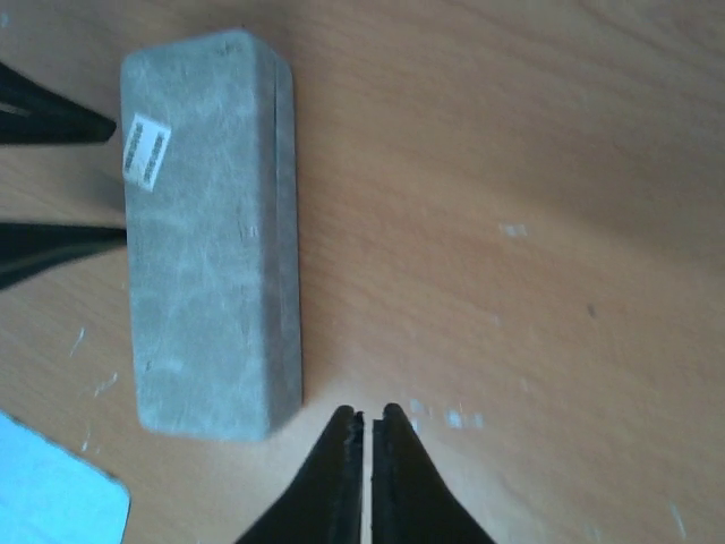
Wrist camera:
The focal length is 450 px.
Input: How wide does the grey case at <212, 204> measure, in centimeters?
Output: roughly 7.0 cm
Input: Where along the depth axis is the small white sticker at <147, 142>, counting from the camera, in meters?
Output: roughly 0.179 m
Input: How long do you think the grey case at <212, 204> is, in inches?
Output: roughly 6.2 in
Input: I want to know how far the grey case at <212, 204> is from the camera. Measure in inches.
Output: roughly 6.7 in
